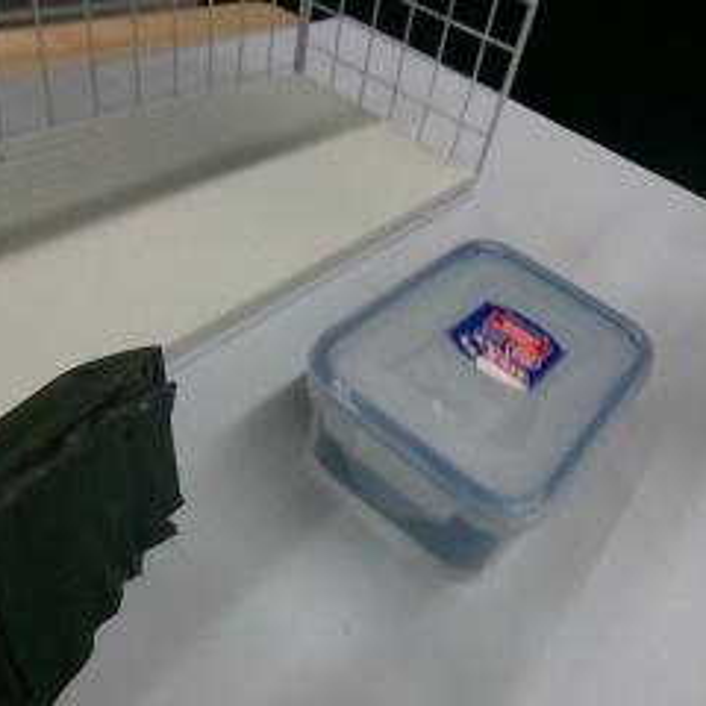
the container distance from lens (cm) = 21.0
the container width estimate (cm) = 9.3
